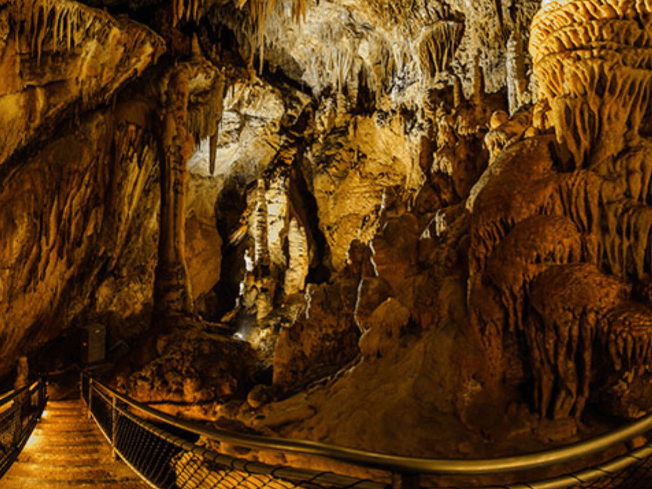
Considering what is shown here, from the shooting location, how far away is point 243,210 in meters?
18.4

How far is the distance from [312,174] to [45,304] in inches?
211

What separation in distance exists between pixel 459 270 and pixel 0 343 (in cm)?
786

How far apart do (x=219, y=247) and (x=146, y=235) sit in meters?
3.45

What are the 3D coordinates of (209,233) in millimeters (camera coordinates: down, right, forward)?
(-212, -2241, 18115)

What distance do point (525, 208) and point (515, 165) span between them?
0.53 m

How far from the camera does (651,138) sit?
7348 millimetres

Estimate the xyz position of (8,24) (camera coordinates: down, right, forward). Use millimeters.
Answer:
(-2850, -4093, 12259)

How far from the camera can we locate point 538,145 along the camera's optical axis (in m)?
7.66

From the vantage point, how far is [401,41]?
14.9m

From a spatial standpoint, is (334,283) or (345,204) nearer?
(334,283)

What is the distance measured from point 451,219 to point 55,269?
7191 mm

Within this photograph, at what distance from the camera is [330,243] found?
54.8ft

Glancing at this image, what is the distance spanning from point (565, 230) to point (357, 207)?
949 centimetres

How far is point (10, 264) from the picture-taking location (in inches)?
515

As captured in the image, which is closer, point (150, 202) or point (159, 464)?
point (159, 464)

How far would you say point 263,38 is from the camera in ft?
52.2

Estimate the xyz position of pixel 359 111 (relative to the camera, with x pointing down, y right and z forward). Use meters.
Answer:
(-2.33, 0.59, 16.24)

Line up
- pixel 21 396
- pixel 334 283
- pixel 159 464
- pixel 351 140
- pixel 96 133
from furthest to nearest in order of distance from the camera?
1. pixel 351 140
2. pixel 96 133
3. pixel 334 283
4. pixel 21 396
5. pixel 159 464

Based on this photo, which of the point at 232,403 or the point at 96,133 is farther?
the point at 96,133

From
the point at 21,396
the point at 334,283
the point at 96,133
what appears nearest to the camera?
the point at 21,396

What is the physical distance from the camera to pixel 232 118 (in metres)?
16.5

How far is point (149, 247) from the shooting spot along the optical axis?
15.0 metres
